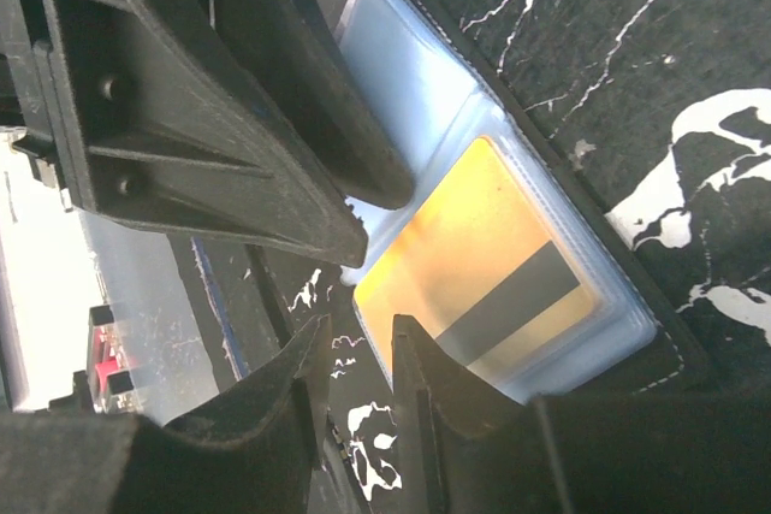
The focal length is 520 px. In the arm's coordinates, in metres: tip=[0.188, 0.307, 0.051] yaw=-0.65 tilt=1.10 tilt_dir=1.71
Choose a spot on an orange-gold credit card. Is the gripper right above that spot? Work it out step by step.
Orange-gold credit card: pixel (474, 272)
Where the gripper would land: (436, 306)
Error right in the image ≈ 0.014 m
Error up in the image ≈ 0.013 m
Image right, in the arm's axes = (cos(yaw), sin(yaw)) = (cos(-0.65), sin(-0.65)) = (0.796, -0.605)
Image up, in the arm's axes = (-sin(yaw), cos(yaw)) = (0.605, 0.796)
Move = error right · image right + error up · image up = 0.014 · (0.796, -0.605) + 0.013 · (0.605, 0.796) = (0.019, 0.002) m
New position = tip + move = (0.188, 0.307) + (0.019, 0.002) = (0.207, 0.309) m
Distance to move = √(0.019² + 0.002²) = 0.019 m
Lined up (within 0.02 m)? 0.019 < 0.02, so yes
